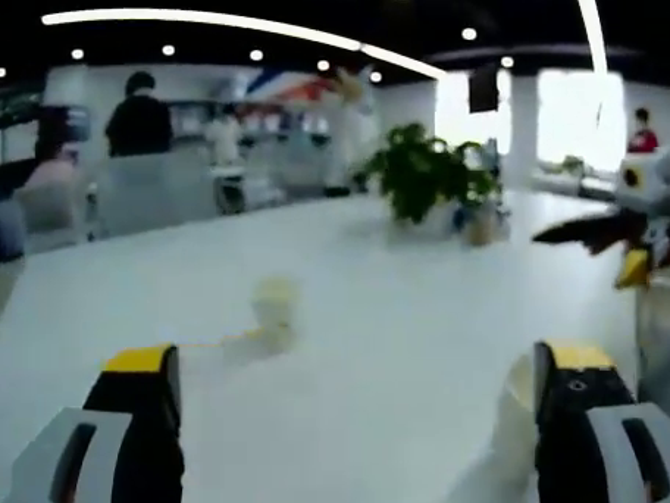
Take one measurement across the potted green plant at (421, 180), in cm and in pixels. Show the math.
Real size ~ 24.7 cm
Edge pixels: (391, 211), (455, 148)
Apparent size = sqrt((455 - 391)**2 + (211 - 148)**2) = 90 px
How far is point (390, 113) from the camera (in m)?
6.68
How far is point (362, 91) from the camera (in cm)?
159.0
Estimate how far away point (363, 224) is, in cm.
101.1
